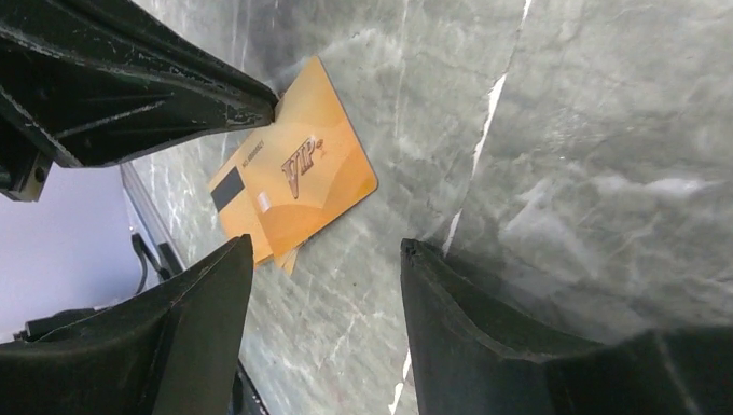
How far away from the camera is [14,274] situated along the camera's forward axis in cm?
62.9

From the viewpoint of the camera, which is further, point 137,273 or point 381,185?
point 137,273

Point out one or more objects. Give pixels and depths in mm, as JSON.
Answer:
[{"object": "VIP card", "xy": [303, 169], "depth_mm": 191}]

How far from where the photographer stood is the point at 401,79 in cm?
13.4

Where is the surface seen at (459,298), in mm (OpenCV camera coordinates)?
(18, 18, 95)

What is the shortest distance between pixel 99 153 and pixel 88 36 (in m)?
0.056

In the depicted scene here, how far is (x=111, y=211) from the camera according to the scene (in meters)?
0.673

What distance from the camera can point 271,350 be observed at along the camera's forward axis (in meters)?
0.311

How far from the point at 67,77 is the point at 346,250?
0.398 ft

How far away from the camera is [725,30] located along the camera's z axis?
0.240 ft

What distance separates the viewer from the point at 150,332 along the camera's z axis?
0.241ft

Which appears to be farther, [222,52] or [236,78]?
[222,52]

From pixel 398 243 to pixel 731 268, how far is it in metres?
0.092

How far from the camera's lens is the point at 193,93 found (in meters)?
0.173

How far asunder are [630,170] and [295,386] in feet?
0.813

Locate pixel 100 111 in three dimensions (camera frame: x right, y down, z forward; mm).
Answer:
(-102, -37, 171)

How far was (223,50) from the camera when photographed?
0.234m
